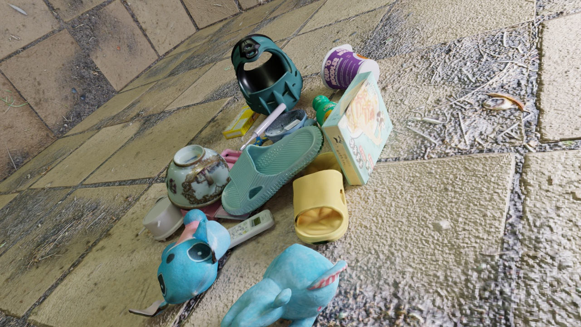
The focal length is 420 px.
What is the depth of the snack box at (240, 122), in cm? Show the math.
Opposite edges: (250, 108), (225, 138)
True size parallel to the image plane: about 12.4 cm
Size in the image = sqrt((250 - 225)^2 + (138 - 108)^2) = 39 px
Depth = focal length * true size / size in the image = 420 * 12.4 / 39 = 133.5 cm
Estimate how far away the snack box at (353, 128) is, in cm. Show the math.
Opposite edges: (370, 71), (351, 185)
True size parallel to the image plane: about 22.9 cm
Size in the image = sqrt((370 - 351)^2 + (185 - 71)^2) = 116 px
Depth = focal length * true size / size in the image = 420 * 22.9 / 116 = 82.9 cm
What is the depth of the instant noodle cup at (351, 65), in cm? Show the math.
Opposite edges: (321, 69), (379, 69)
True size parallel to the image plane: about 15.9 cm
Size in the image = 379 - 321 = 58 px
Depth = focal length * true size / size in the image = 420 * 15.9 / 58 = 115.1 cm
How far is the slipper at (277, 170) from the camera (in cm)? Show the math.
Opposite edges: (224, 210), (318, 127)
True size parallel to the image plane: about 25.5 cm
Size in the image = sqrt((318 - 224)^2 + (210 - 127)^2) = 125 px
Depth = focal length * true size / size in the image = 420 * 25.5 / 125 = 85.7 cm
